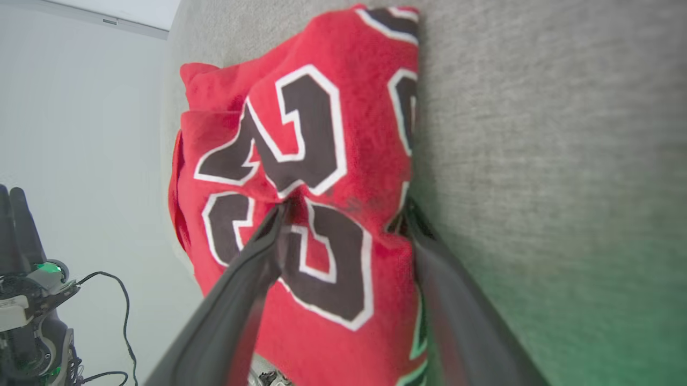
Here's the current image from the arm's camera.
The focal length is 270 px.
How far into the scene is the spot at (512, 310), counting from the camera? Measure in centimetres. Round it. 7 centimetres, roughly.
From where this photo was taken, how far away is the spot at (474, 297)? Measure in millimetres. Around 63 millimetres.
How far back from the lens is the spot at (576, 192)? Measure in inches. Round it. Somewhere near 2 inches.
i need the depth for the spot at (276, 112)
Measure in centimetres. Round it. Its depth is about 9 centimetres.
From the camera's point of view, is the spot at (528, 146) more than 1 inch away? yes
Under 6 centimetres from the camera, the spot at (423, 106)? no
